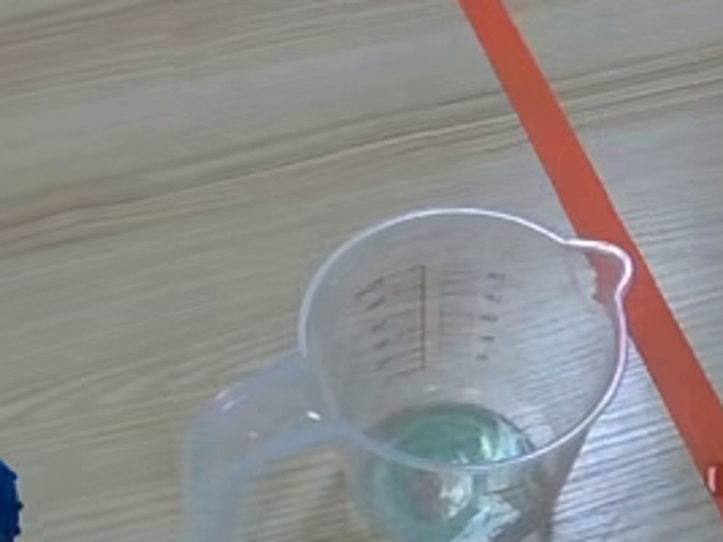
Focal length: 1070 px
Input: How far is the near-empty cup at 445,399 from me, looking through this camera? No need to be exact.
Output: 39 cm
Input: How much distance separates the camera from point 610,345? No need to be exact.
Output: 31 cm
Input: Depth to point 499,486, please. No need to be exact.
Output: 30 cm
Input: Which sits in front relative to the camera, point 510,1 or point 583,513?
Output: point 583,513
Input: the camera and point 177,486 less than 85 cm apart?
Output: yes
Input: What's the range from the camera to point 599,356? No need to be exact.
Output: 32 cm
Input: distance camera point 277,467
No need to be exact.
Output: 37 cm
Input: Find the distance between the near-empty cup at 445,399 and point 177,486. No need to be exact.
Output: 10 cm
